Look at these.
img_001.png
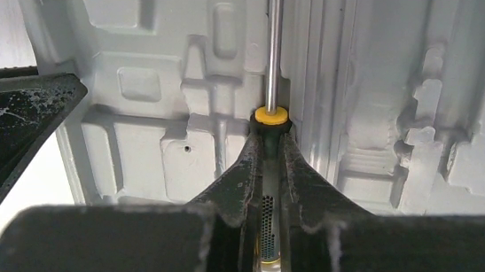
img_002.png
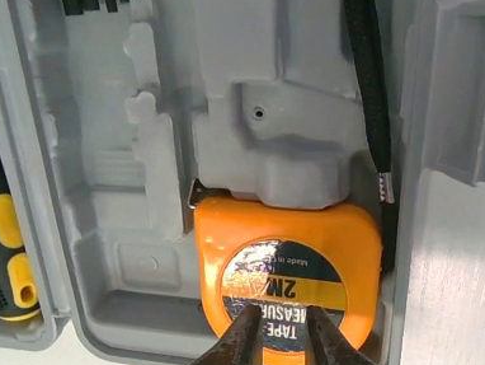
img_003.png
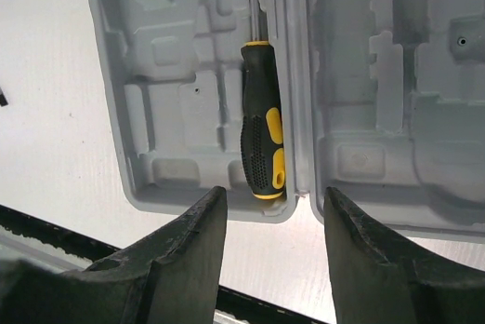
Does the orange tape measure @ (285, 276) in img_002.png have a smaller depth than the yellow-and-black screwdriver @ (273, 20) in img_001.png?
nope
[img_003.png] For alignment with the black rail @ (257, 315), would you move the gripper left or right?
left
